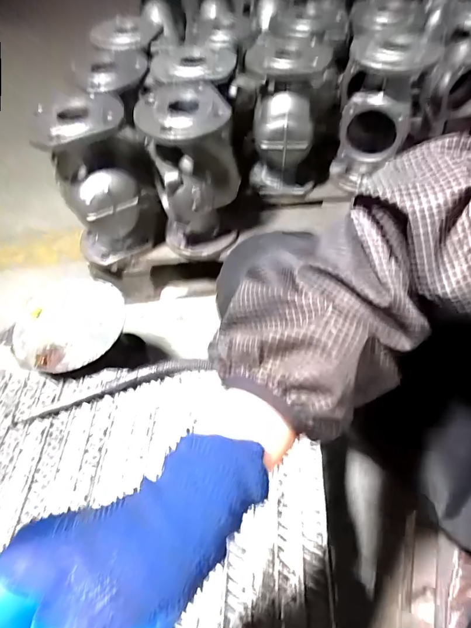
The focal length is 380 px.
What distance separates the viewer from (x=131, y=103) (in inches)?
30.68

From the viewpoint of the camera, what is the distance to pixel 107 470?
19.41 inches

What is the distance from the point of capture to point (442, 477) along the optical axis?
0.33 m

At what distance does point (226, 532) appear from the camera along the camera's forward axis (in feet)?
0.55

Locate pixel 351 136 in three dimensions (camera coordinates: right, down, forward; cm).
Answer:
(25.9, -39.6, 84.2)

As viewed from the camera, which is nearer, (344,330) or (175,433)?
(344,330)

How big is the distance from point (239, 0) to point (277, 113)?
25.80 inches

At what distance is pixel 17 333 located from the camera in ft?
1.92

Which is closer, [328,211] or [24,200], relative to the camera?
[328,211]

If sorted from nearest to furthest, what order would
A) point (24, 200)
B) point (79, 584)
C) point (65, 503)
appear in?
1. point (79, 584)
2. point (65, 503)
3. point (24, 200)

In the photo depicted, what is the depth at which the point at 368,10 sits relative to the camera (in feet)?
2.70

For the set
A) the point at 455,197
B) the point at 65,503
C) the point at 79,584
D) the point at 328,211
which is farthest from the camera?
the point at 328,211

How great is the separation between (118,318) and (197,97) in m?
0.40

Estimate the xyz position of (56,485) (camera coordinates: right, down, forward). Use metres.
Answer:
(-0.231, 0.222, 0.488)

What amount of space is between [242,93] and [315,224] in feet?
1.08

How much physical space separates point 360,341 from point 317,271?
0.171ft

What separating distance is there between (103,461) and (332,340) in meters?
0.42

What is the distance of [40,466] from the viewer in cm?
50.2

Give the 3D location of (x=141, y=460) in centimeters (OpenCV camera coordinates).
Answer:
(-12.4, 19.4, 50.1)

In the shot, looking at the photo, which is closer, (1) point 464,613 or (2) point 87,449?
(1) point 464,613

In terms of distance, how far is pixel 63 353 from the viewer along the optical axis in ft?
1.79

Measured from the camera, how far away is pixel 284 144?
0.79m

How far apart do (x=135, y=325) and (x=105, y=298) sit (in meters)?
0.26
